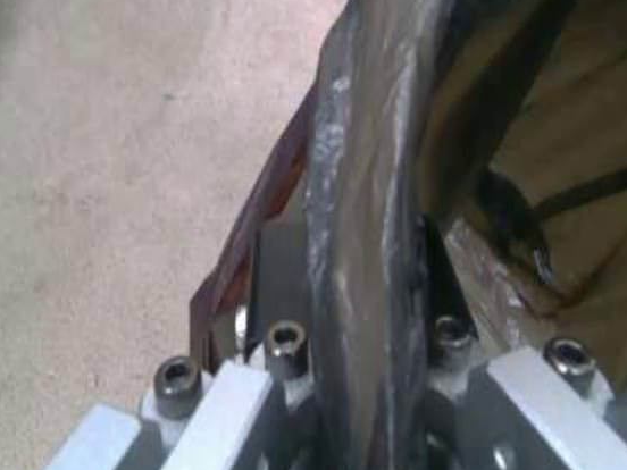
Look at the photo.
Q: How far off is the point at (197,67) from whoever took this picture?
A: 0.540 meters
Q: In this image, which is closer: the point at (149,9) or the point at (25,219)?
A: the point at (25,219)
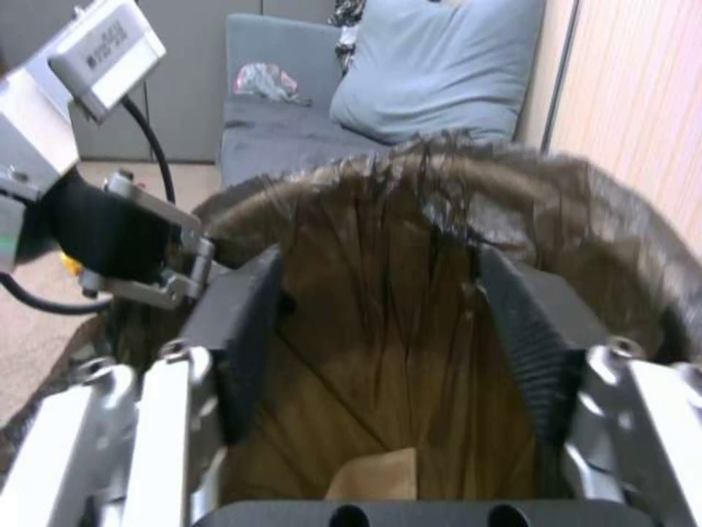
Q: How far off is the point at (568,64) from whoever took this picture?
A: 0.810 meters
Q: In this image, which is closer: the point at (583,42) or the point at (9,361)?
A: the point at (9,361)
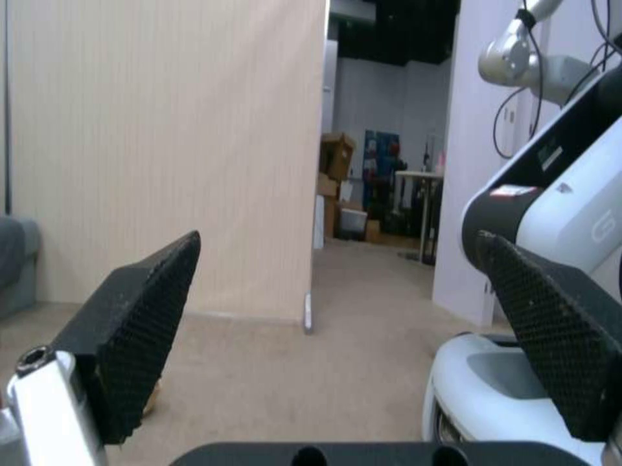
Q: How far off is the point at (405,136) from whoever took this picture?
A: 6.264 meters
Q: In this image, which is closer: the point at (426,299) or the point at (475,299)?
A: the point at (475,299)
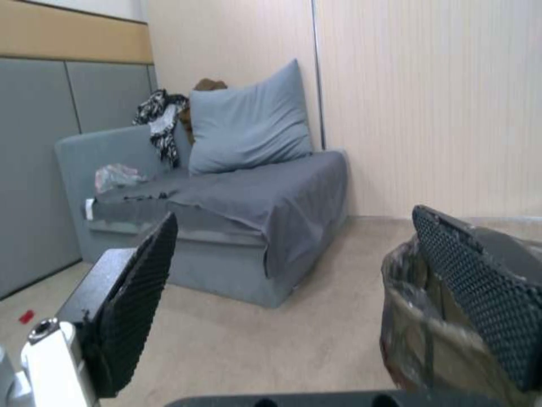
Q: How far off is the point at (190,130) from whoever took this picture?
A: 1.880 meters
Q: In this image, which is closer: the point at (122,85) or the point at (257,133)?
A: the point at (257,133)
